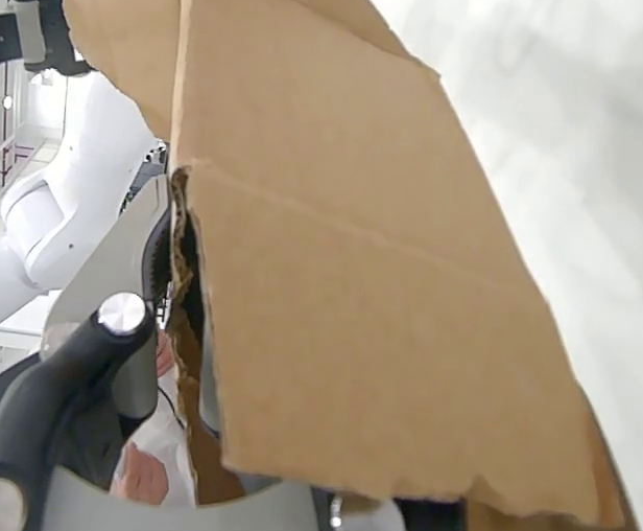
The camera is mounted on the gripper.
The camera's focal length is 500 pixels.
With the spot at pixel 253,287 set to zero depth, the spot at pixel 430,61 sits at 0.322 metres.
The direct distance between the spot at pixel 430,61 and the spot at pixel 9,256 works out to 0.445 metres.
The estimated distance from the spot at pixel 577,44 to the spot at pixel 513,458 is 0.253 metres.
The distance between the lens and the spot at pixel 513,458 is 0.083 metres.
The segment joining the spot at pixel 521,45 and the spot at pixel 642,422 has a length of 0.203 metres.
